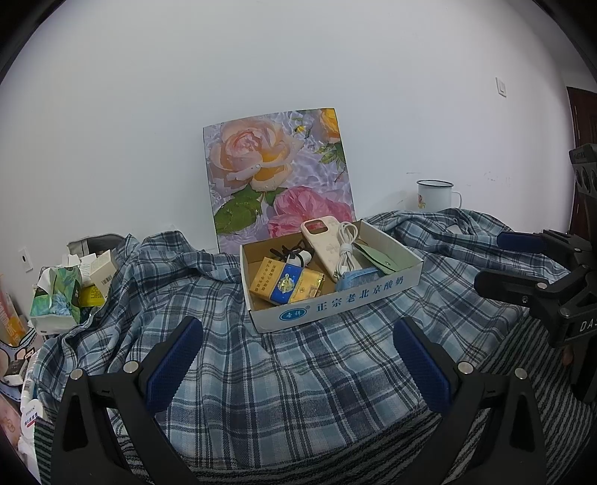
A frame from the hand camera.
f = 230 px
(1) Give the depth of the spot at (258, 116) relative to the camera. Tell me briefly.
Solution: About 43.5 centimeters.
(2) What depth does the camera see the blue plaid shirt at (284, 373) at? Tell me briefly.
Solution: 19.5 centimeters or so.
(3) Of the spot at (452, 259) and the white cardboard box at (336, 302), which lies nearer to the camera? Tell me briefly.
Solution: Closer: the white cardboard box at (336, 302)
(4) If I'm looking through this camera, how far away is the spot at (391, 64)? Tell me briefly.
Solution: The depth is 46.0 centimeters.
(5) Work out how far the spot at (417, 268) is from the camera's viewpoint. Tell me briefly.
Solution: 28.7 centimeters, roughly.
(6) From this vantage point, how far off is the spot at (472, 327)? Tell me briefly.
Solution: About 20.5 centimeters.
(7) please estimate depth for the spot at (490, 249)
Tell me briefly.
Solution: Around 32.0 centimeters.
